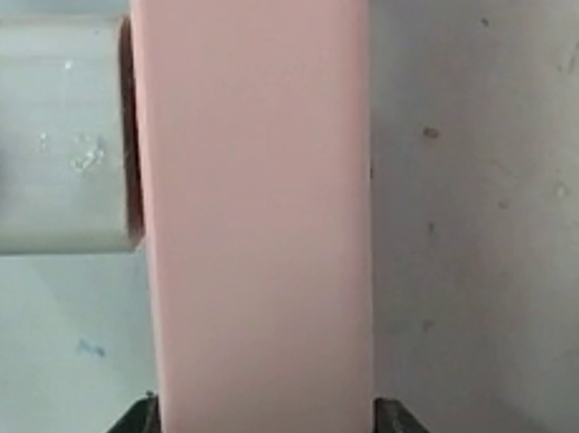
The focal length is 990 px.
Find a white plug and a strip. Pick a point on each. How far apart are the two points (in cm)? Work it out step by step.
White plug: pixel (28, 142), depth ≈ 11.7 cm
Strip: pixel (242, 114), depth ≈ 11.2 cm
Difference in the image plane ≈ 2.6 cm
Depth difference = 11.7 - 11.2 = 0.5 cm
Straight-line distance = √(difference in the image plane² + depth difference²) = √(2.6² + 0.5²) = 2.6 cm
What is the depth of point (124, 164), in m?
0.118
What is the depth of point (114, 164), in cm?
11.8
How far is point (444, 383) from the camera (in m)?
0.166
